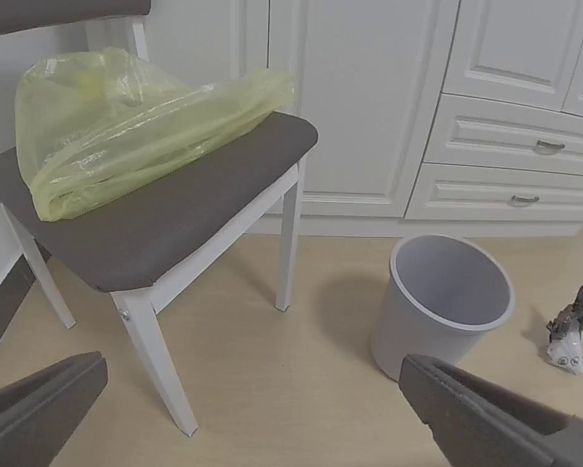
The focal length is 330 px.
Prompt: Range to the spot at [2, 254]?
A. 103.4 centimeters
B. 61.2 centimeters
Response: B

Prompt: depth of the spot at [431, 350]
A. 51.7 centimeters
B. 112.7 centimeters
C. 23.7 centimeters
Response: A

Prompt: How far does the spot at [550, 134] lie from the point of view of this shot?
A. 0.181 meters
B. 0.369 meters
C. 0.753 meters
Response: C

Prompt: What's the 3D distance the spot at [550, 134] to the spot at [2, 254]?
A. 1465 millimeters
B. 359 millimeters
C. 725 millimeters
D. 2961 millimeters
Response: A

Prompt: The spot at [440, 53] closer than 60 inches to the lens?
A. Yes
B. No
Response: A

